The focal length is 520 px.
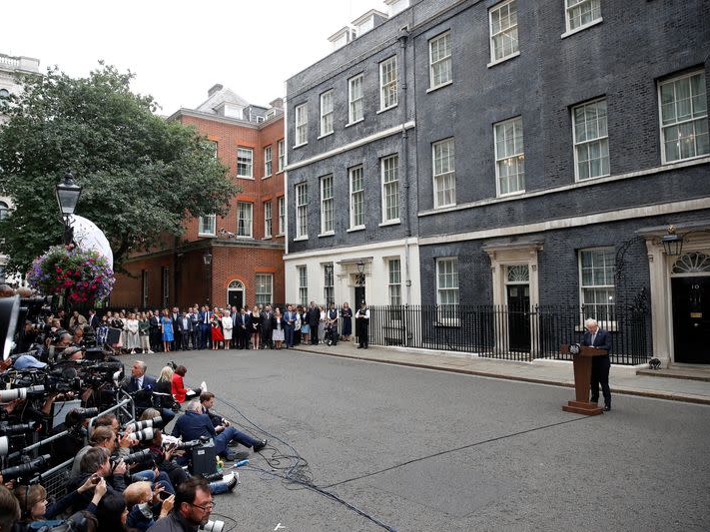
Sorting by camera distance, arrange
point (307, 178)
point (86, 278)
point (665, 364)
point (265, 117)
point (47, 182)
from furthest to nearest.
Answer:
point (265, 117)
point (307, 178)
point (47, 182)
point (665, 364)
point (86, 278)

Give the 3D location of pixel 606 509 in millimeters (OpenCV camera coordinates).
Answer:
(2557, 2475, 5344)

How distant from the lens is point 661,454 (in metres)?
7.04

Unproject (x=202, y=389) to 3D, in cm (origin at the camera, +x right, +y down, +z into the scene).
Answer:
(-250, 202, 857)

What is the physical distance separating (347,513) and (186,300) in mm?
27955

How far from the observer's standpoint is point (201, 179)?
26.4m

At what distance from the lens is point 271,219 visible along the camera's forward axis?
33.9 m

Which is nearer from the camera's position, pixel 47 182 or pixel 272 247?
pixel 47 182

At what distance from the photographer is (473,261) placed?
18942mm

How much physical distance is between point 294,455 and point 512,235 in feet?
40.9

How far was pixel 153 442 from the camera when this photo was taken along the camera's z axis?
573 centimetres

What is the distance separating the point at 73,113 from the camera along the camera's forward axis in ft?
75.4

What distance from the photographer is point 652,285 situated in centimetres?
1392

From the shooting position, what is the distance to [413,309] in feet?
68.7

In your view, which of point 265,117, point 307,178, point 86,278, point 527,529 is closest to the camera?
point 527,529

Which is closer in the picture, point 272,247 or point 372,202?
point 372,202

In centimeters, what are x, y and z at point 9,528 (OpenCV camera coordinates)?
(-172, 131, 261)

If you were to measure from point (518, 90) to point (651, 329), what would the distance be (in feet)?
29.0

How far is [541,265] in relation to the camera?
16810 millimetres

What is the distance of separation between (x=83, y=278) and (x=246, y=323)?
1398 centimetres

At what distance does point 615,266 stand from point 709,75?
5.33 m

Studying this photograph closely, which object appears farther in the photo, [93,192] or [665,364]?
[93,192]

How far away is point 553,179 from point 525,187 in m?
1.07
